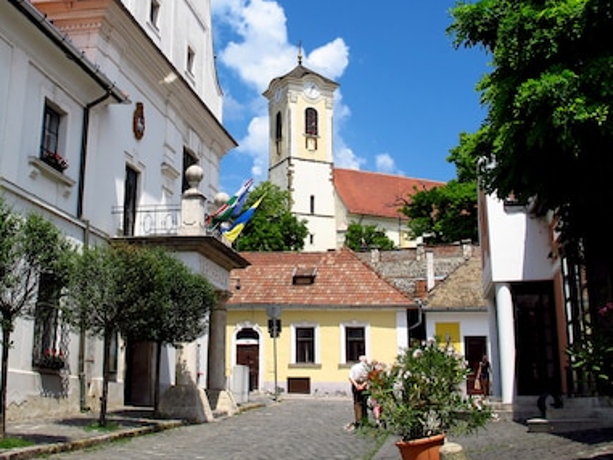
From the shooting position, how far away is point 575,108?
223 inches

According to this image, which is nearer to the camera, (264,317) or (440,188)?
(264,317)

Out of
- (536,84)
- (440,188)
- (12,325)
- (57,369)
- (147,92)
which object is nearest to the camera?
(536,84)

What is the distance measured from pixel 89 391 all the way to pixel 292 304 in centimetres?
2000

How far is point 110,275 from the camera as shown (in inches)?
609

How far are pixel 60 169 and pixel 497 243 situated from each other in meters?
10.5

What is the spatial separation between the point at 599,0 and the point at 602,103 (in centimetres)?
74

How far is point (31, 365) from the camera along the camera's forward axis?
1670 centimetres

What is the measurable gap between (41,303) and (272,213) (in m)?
55.1

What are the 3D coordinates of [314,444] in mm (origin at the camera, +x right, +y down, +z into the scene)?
(127, 3784, 14643)

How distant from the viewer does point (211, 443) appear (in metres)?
14.5

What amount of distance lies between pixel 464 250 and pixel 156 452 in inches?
1439

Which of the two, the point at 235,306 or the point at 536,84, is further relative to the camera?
the point at 235,306

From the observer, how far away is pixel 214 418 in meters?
20.0

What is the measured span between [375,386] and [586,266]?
300cm

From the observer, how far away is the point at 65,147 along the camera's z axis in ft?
60.8

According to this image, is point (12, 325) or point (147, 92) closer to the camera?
point (12, 325)

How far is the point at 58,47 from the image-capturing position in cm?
1735

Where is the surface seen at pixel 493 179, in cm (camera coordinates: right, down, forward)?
(158, -44, 698)

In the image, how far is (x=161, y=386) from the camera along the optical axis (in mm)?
23053

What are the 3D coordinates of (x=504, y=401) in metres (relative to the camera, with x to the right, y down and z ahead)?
(4.80, 4.15, 20.41)

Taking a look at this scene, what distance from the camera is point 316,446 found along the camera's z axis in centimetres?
1438

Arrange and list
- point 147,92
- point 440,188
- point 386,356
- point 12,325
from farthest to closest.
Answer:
point 440,188 > point 386,356 > point 147,92 > point 12,325
